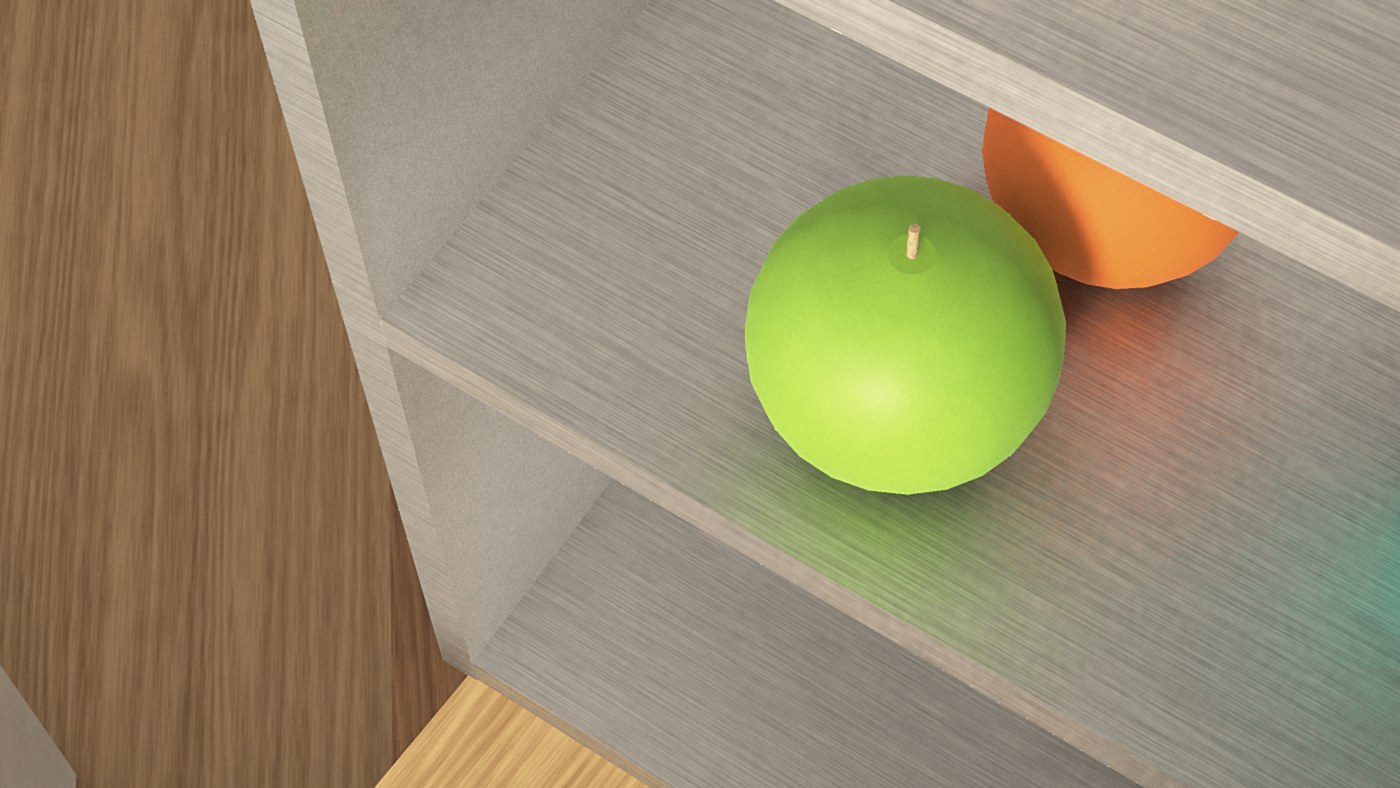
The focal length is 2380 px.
The camera sees point column 1325, row 226 at a depth of 35.6 centimetres.
In this image, the depth of point column 531, row 239 is roughly 61.5 centimetres.
The camera sees point column 720, row 194 at a depth of 62.1 centimetres.
Comparing point column 1162, row 518 with point column 388, row 644, the object at greater depth is point column 388, row 644.
From the lens, point column 451, row 543 is about 72.2 centimetres away.
